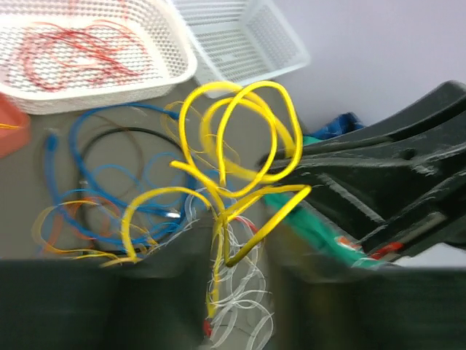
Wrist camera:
1. Could you estimate how far the pink tray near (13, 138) is from the fingertips of the gripper?
(A) 122.2 centimetres
(B) 24.0 centimetres
(C) 41.3 centimetres
(D) 71.0 centimetres
C
